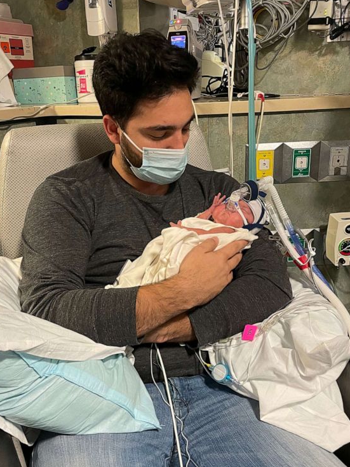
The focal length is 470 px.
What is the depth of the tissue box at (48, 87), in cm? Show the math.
Endpoints: (13, 88), (75, 83)
Actual size ≈ 30.1 cm
Apparent size = √((75 − 13)² + (88 − 83)²) = 62 px
Distance = focal length × actual size ÷ apparent size = 470 × 30.1 ÷ 62 = 228.2 cm
